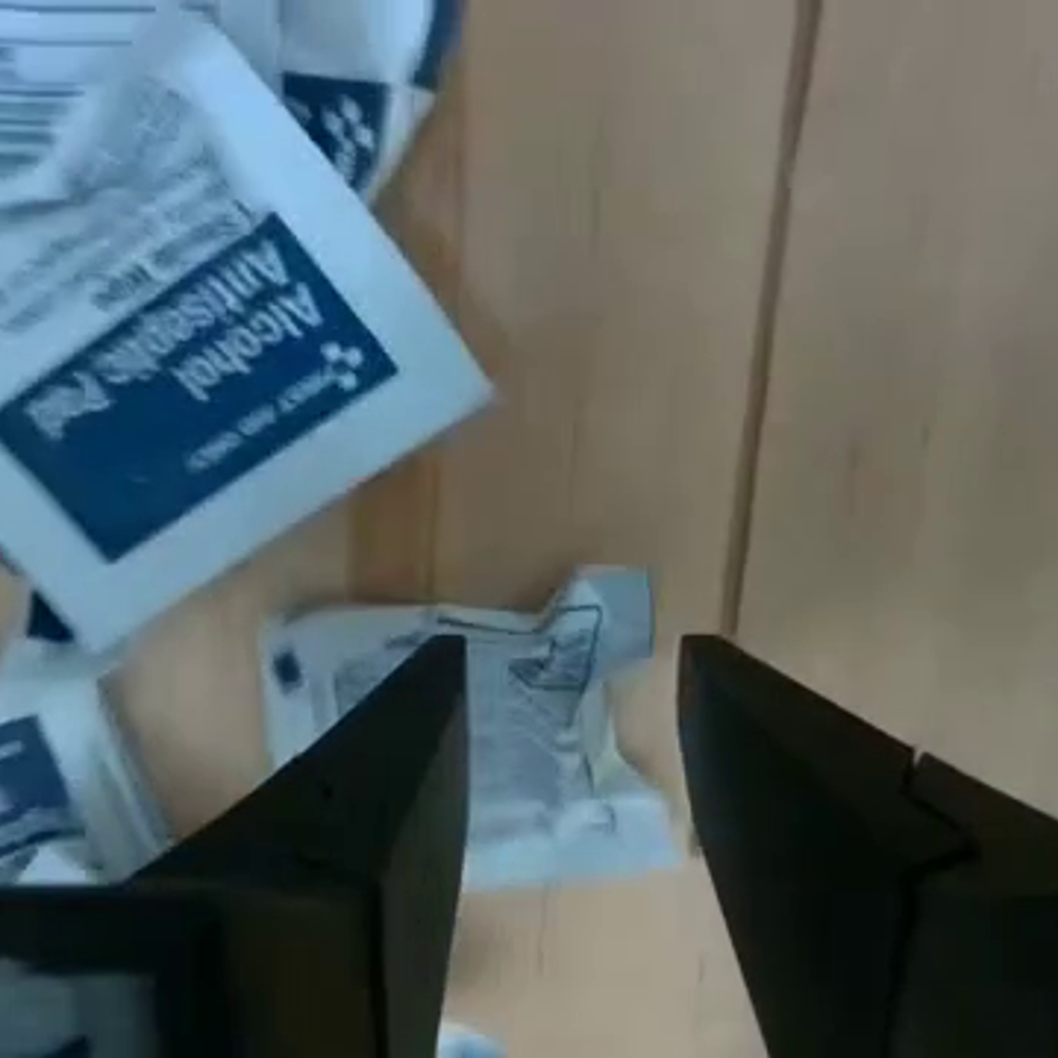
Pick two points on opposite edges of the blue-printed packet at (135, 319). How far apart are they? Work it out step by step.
True size ≈ 3.9 cm
Edges: (35, 166), (275, 533)
Size in pixels = sqrt((275 - 35)^2 + (533 - 166)^2) = 439 px
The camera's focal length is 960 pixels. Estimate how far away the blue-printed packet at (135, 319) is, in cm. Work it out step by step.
Distance from the camera = focal length * true size / size in pixels = 960 * 3.9 / 439 = 8.5 cm
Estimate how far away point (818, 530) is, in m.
0.113
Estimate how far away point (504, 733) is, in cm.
11.9
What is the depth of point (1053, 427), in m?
0.108
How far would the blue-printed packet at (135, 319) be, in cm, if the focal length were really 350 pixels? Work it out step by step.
Distance from the camera = focal length * true size / size in pixels = 350 * 3.9 / 439 = 3.1 cm
